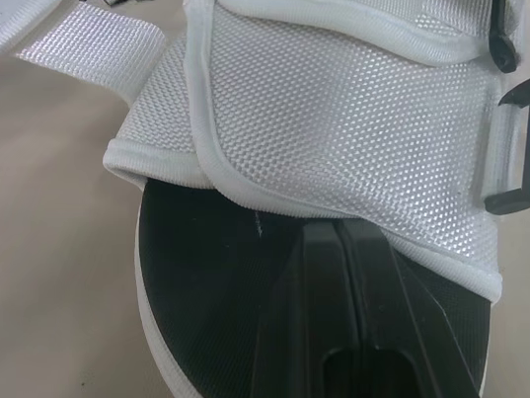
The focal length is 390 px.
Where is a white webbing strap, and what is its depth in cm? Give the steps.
Pixel: (104, 47)
Edges: (42, 22), (152, 69)
Size in the image = √((152 - 42)² + (69 - 22)²) = 120 px
True size ≈ 3.5 cm
Depth = focal length · true size / size in the image = 390 · 3.5 / 120 = 11.4 cm
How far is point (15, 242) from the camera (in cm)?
12.0
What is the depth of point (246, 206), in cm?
9.5
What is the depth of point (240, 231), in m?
0.096
